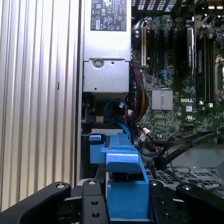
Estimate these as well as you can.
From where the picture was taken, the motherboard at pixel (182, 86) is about 40.2 centimeters away.
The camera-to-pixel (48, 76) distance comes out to 41.8 centimeters.
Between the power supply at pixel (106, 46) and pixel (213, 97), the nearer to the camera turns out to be the power supply at pixel (106, 46).
